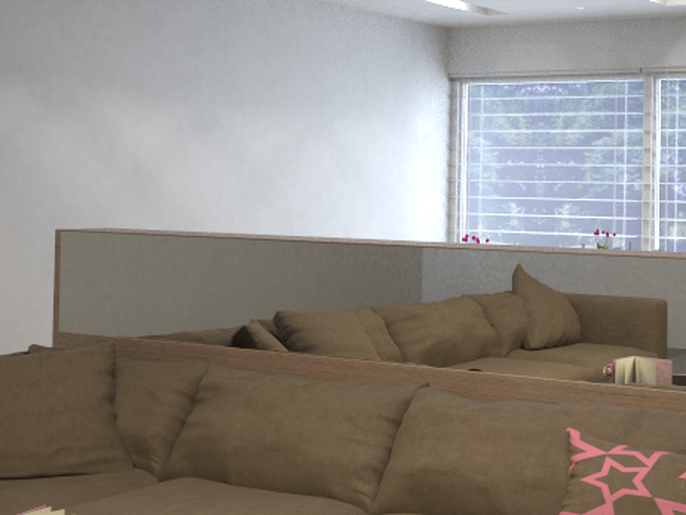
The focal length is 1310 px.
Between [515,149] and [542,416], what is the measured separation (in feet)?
26.1

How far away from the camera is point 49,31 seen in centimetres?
757

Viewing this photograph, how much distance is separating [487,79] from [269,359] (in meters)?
7.37

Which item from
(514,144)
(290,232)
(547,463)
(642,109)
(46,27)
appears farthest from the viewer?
(514,144)

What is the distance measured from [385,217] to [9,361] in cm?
680

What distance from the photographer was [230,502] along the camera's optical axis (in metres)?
3.27

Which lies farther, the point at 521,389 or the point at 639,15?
the point at 639,15

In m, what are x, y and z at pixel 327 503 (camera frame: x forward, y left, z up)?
(3.23, 0.03, -0.59)

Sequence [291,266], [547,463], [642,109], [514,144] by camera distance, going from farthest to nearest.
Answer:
[514,144]
[642,109]
[291,266]
[547,463]

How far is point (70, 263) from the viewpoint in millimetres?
4296

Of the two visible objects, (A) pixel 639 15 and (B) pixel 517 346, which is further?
(A) pixel 639 15

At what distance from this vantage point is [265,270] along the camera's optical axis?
384 centimetres

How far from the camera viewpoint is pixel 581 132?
10.4 metres

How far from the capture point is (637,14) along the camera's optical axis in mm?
9673

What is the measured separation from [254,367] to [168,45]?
4824 millimetres

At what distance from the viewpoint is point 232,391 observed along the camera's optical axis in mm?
3546

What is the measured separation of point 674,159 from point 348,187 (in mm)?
2541

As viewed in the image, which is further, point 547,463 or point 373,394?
point 373,394

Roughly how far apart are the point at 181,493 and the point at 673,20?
24.4 ft

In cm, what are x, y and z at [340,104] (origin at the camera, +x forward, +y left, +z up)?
(980, 2, 114)

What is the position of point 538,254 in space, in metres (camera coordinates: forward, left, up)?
(3.31, -0.49, 0.01)

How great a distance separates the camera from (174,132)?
27.6ft

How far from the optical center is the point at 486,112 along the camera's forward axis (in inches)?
432
